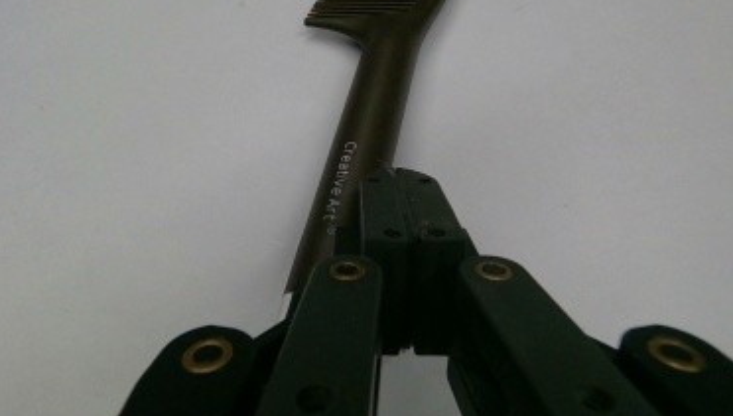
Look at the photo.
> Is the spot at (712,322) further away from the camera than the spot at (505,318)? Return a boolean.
True
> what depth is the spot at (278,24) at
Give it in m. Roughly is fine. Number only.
0.17
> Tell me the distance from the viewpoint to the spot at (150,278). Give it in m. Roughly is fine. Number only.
0.12
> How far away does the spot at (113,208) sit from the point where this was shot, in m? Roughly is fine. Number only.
0.13
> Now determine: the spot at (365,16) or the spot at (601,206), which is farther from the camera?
spot at (365,16)
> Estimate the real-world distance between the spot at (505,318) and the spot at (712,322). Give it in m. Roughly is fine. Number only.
0.09
